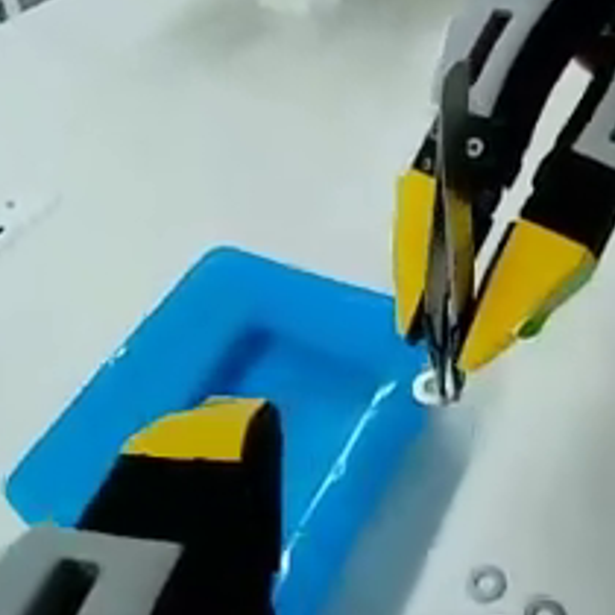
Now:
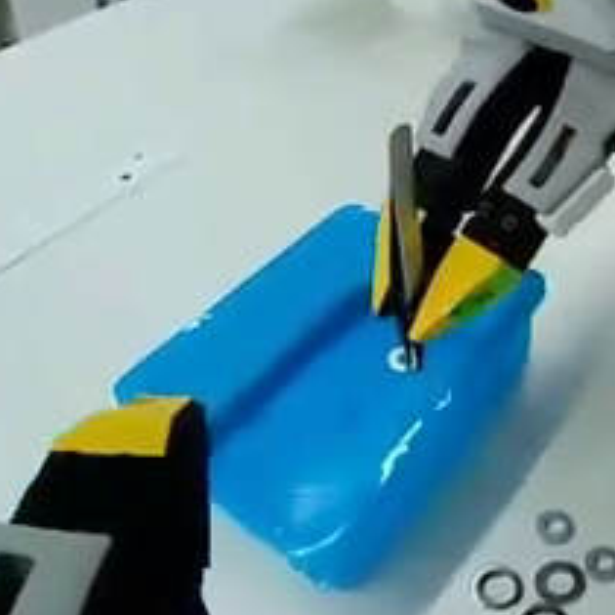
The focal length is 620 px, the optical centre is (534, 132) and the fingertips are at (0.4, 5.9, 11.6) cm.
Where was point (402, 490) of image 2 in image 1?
[321, 556]
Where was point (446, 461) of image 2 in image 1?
[363, 519]
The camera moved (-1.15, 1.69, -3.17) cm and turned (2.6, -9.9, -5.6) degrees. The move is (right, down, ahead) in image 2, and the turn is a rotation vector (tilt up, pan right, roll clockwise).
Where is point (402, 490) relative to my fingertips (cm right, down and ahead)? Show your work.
In image 1: (321, 556)
Lens distortion: too large to triangulate
Estimated depth ≈ 19.9 cm
Right of the camera ≈ -4.9 cm
Down from the camera ≈ 13.3 cm
From the fingertips = (right, down, depth) - fingertips = (-4.9, 13.3, 19.9) - (0.4, 5.9, 11.6) = (-5.3, 7.4, 8.3) cm
Would the fingertips close on that exact spot? no
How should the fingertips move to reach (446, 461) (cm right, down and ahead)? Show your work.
In image 1: (363, 519)
Lens distortion: too large to triangulate
Estimated depth ≈ 23.0 cm
Right of the camera ≈ -3.6 cm
Down from the camera ≈ 13.7 cm
From the fingertips = (right, down, depth) - fingertips = (-3.6, 13.7, 23.0) - (0.4, 5.9, 11.6) = (-4.0, 7.8, 11.4) cm
Would the fingertips close on that exact spot? no
